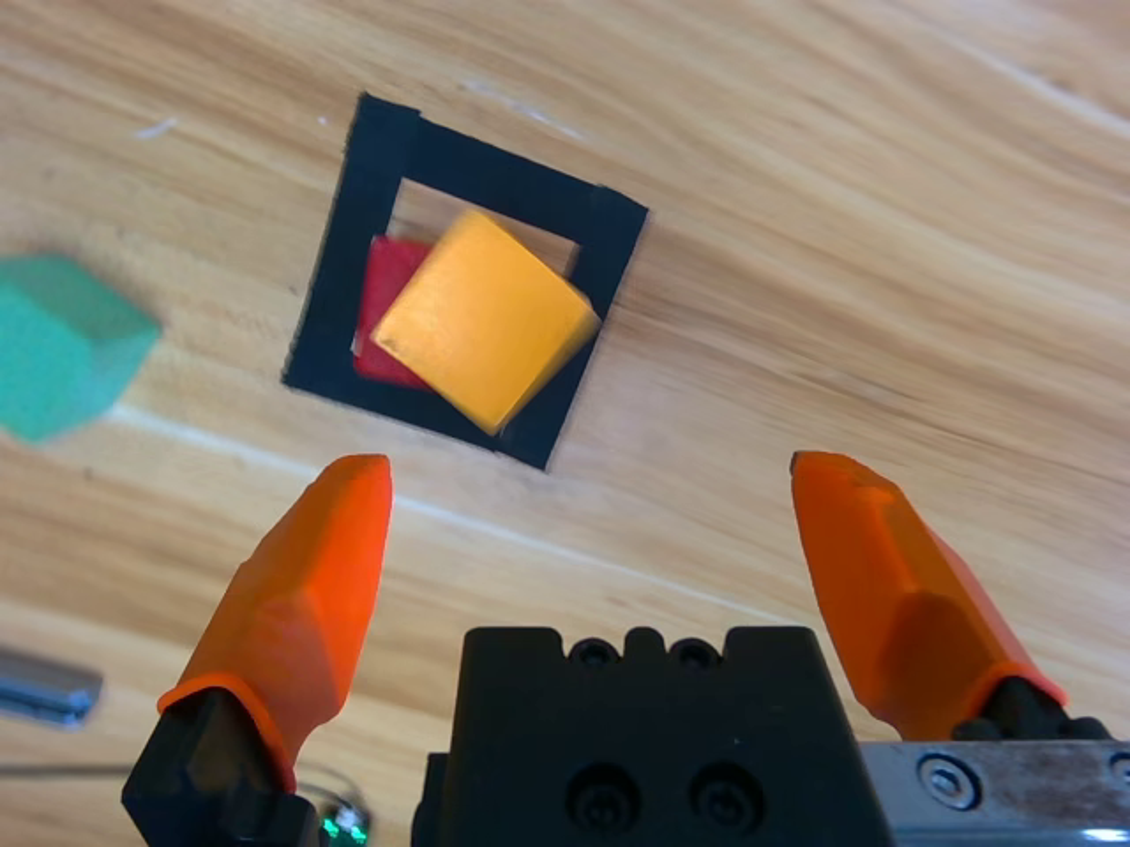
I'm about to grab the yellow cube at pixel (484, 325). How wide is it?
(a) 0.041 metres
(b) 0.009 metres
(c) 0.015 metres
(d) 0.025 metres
(a) 0.041 metres
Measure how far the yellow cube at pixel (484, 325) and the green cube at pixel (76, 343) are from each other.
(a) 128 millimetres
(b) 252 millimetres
(a) 128 millimetres
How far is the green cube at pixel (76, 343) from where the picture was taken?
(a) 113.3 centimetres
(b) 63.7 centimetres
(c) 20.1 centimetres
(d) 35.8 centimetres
(c) 20.1 centimetres
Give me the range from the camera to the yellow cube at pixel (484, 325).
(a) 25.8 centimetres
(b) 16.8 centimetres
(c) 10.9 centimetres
(b) 16.8 centimetres
